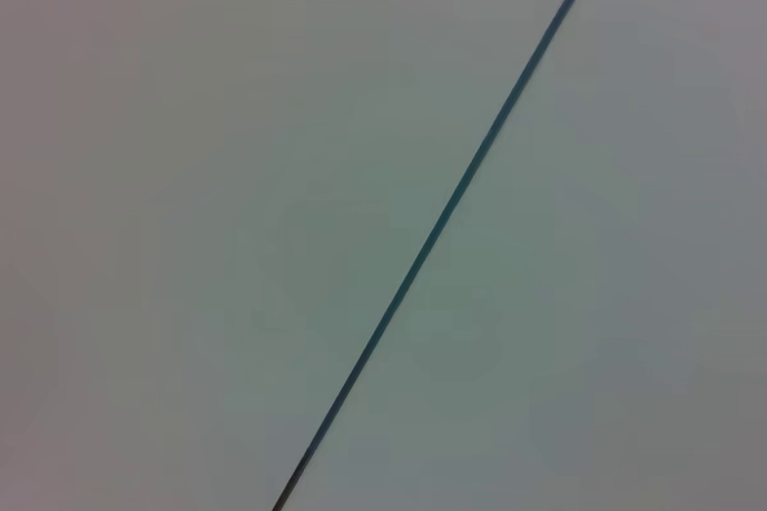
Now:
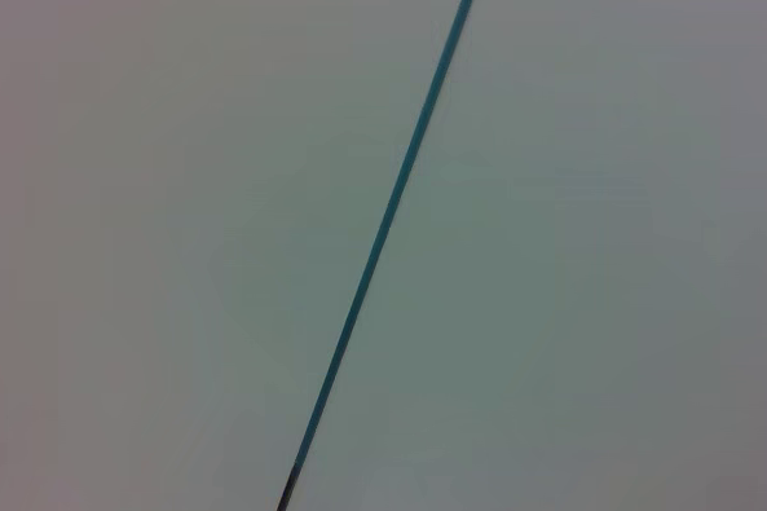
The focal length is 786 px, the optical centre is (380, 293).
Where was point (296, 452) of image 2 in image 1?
[305, 448]
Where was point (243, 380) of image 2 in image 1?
[269, 373]
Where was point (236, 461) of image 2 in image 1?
[247, 448]
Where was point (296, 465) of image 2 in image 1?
[303, 461]
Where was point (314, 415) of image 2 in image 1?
[328, 416]
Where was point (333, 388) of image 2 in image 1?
[350, 393]
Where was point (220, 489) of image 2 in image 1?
[227, 473]
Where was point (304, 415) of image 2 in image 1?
[319, 415]
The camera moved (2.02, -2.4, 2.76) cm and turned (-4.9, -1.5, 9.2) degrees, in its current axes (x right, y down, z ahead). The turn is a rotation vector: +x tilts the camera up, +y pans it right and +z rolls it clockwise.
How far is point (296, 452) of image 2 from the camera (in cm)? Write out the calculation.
In image 1: (305, 448)
Lens distortion: small
With the camera's turn undone = (305, 448) rotated by (4.9, 1.5, -9.2) degrees = (347, 387)
Shift in y = 387 - 452 = -65 px
Pixels from centre = 387 - 293 = 94 px
Depth = (focal length * move down - pixels from centre * move ahead) / shift = (786 * (-2.4) - 94 * 2.76) / (-65) = (-1886.4 - 259.44) / (-65) = -2145.84 / (-65) = 33.0 cm
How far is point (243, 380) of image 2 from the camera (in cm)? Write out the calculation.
In image 1: (269, 373)
Lens distortion: small
With the camera's turn undone = (269, 373) rotated by (4.9, 1.5, -9.2) degrees = (299, 321)
Shift in y = 321 - 380 = -59 px
Pixels from centre = 321 - 293 = 28 px
Depth = (focal length * move down - pixels from centre * move ahead) / shift = (786 * (-2.4) - 28 * 2.76) / (-59) = (-1886.4 - 77.28) / (-59) = -1963.68 / (-59) = 33.3 cm
